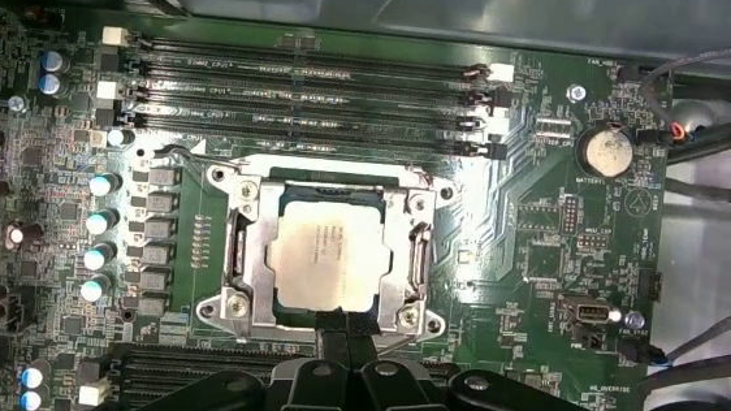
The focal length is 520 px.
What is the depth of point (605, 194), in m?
0.222
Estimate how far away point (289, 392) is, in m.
0.107
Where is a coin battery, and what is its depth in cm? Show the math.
Location: (609, 152)
Edges: (575, 150), (632, 150)
Size in the image = 632 - 575 = 57 px
True size ~ 2.4 cm
Distance = focal length * true size / size in the image = 520 * 2.4 / 57 = 21.9 cm
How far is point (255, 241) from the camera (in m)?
0.207
